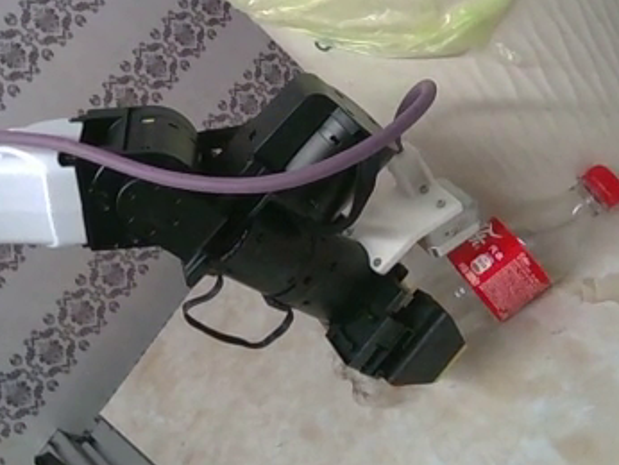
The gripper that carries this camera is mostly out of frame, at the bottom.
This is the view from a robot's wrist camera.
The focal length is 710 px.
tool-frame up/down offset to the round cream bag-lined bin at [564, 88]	down by 72 mm
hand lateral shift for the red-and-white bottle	right by 151 mm
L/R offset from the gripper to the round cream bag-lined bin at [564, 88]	right by 194 mm
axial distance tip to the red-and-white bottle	337 mm
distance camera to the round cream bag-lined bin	468 mm
